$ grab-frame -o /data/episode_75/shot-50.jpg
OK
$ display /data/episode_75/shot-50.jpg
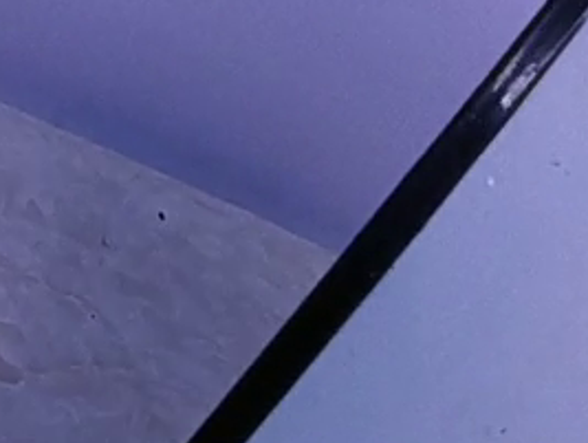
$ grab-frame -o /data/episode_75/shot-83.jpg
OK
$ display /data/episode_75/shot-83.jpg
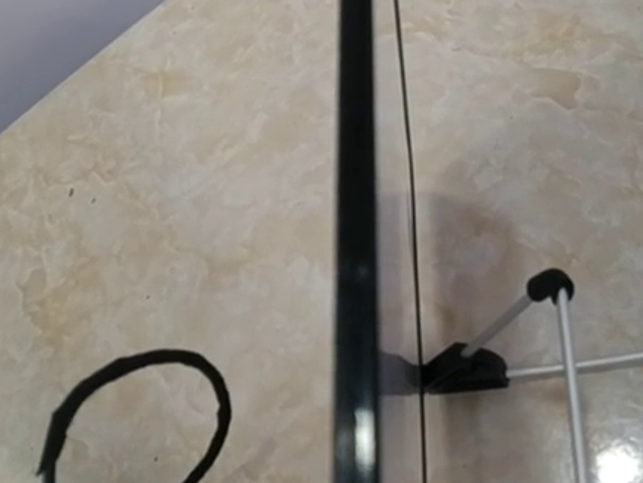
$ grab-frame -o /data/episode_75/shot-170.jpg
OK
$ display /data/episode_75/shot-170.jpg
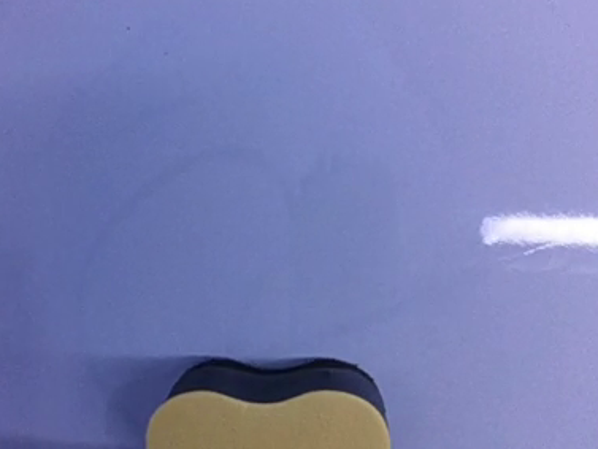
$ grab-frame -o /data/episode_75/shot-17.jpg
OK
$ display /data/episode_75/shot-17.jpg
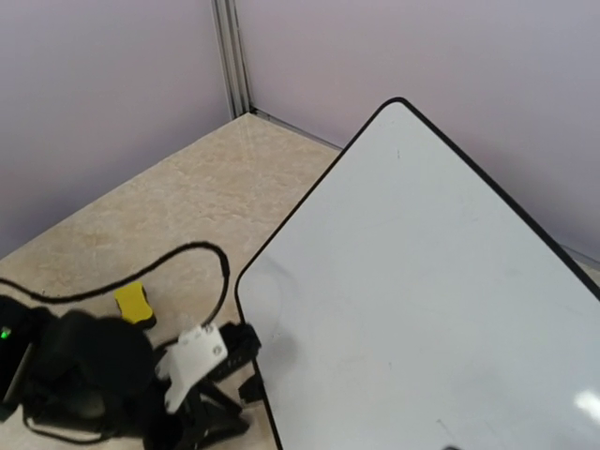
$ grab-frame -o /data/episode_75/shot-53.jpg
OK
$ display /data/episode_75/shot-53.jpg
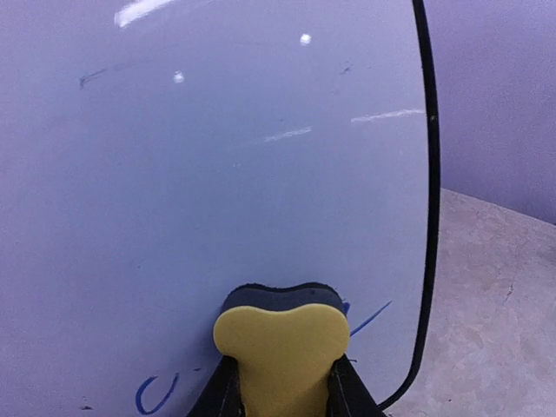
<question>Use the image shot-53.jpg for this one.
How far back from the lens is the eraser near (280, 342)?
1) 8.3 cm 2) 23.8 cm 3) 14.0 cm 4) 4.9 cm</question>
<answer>1</answer>
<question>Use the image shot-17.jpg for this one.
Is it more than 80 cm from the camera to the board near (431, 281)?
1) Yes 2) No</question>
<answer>2</answer>
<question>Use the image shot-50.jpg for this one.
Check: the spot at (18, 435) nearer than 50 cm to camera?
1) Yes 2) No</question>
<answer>1</answer>
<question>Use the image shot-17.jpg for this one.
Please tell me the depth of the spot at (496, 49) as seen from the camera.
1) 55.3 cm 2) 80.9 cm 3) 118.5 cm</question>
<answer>1</answer>
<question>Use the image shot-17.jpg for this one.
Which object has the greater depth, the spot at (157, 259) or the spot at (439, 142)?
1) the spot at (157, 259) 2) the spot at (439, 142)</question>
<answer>1</answer>
